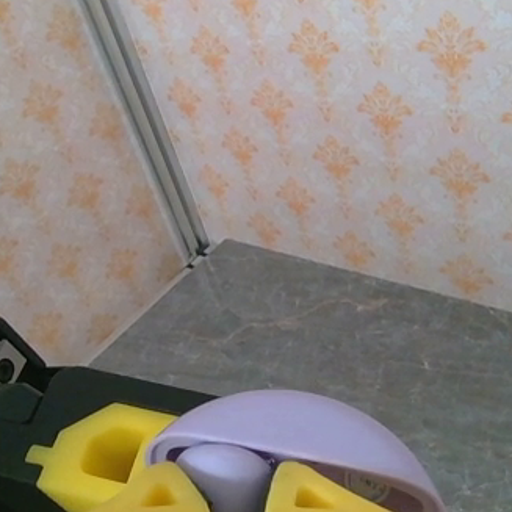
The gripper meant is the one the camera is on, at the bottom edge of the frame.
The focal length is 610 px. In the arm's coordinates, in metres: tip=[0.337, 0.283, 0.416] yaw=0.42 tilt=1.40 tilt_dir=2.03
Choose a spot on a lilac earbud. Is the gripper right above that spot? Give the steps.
Lilac earbud: at (230, 476)
Going straight down, the gripper lands at: (248, 502)
Gap right in the image: about 0.000 m
Gap up in the image: about -0.001 m
Image right, in the arm's axes = (cos(yaw), sin(yaw)) = (cos(0.42), sin(0.42)) = (0.913, 0.408)
Image up, in the arm's axes = (-sin(yaw), cos(yaw)) = (-0.408, 0.913)
Move = gap right * image right + gap up * image up = 0.000 * (0.913, 0.408) + (-0.001) * (-0.408, 0.913) = (0.000, -0.001) m
Goal = tip + move = (0.337, 0.283) + (0.000, -0.001) = (0.337, 0.282) m
Length of the move = sqrt(0.000^2 + (-0.001)^2) = 0.001 m
Lined up (within 0.02 m)? 0.001 < 0.02, so yes
